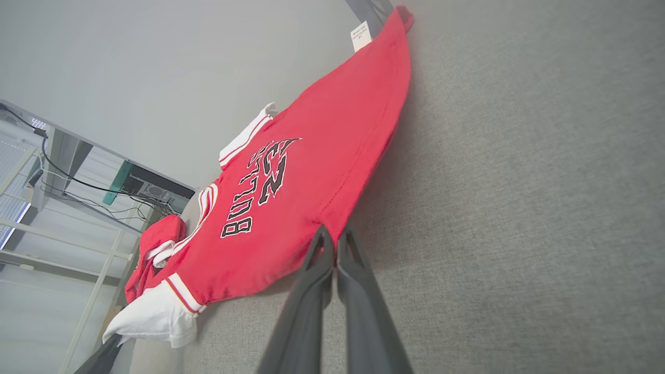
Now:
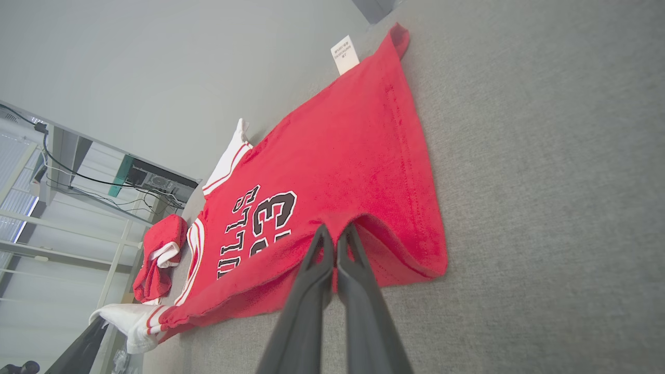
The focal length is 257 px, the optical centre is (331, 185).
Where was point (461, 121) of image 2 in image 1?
[472, 103]
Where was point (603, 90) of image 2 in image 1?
[608, 65]
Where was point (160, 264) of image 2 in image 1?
[156, 263]
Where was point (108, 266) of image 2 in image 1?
[95, 277]
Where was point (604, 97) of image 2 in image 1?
[609, 71]
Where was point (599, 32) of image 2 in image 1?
[599, 19]
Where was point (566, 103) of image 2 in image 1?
[573, 79]
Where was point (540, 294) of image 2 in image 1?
[563, 249]
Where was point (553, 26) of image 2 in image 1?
[555, 18]
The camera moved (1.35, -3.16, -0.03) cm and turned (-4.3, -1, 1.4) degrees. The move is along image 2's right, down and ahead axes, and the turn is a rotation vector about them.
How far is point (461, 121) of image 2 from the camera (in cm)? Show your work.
In image 1: (472, 103)
Lens distortion: small
Without the rotation = (472, 103) rotated by (4.3, 1, -1.4) degrees = (480, 77)
Parallax in y = 77 - 121 = -44 px
Pixels from centre = 77 - 185 = -108 px
Depth = (focal length * move down - pixels from centre * move ahead) / parallax = (257 * (-3.16) - (-108) * (-0.03)) / (-44) = (-812.12 - 3.24) / (-44) = -815.36 / (-44) = 18.5 cm
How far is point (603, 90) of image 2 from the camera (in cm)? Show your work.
In image 1: (608, 65)
Lens distortion: too large to triangulate
Estimated depth ~ 12.8 cm
